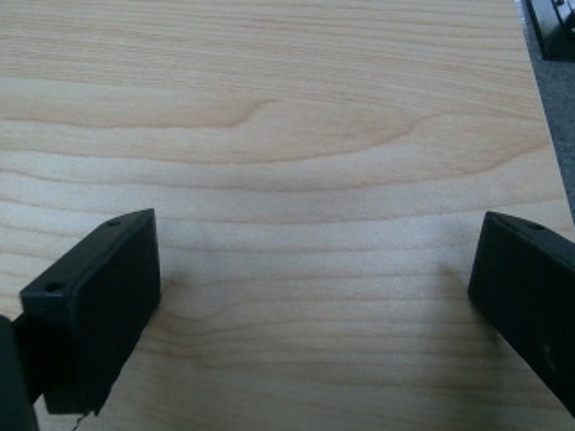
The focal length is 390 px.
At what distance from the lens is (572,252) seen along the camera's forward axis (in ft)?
0.23

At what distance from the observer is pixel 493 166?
0.394 ft

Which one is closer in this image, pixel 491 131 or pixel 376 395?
pixel 376 395

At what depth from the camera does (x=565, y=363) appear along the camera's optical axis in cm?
6.7

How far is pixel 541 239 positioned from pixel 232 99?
0.320ft

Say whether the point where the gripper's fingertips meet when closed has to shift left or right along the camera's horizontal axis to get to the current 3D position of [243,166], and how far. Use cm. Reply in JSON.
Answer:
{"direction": "left", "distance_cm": 1.9}

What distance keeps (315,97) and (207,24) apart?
0.06 meters

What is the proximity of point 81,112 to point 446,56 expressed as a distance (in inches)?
5.10

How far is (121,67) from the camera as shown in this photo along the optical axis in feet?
0.45

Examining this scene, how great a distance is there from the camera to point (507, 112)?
0.430ft

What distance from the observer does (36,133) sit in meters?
0.12

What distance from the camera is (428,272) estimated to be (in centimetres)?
10.4

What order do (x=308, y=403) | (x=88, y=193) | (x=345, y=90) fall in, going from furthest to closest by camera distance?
1. (x=345, y=90)
2. (x=88, y=193)
3. (x=308, y=403)

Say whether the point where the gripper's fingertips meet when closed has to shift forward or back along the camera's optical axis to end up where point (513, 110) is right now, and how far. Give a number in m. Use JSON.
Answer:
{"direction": "forward", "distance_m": 0.019}

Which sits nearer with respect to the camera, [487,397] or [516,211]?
[487,397]

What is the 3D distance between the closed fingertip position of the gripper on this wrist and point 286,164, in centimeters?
2.4

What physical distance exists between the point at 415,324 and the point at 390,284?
11 millimetres

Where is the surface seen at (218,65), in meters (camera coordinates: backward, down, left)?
(-0.139, -0.054, 0.025)

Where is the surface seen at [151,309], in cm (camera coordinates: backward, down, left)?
(-9.5, 2.3, 3.3)

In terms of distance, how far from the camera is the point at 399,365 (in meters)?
0.09

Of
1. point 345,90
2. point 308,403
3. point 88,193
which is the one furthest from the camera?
point 345,90

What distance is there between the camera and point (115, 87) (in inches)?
5.24

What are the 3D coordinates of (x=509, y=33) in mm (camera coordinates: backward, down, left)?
(-150, -69, -84)

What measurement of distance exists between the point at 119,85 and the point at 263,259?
0.08 metres

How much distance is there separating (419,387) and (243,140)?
8.4 centimetres

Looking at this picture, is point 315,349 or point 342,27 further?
point 342,27

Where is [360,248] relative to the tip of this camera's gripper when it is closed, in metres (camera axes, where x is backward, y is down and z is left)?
(0.006, 0.003, -0.014)
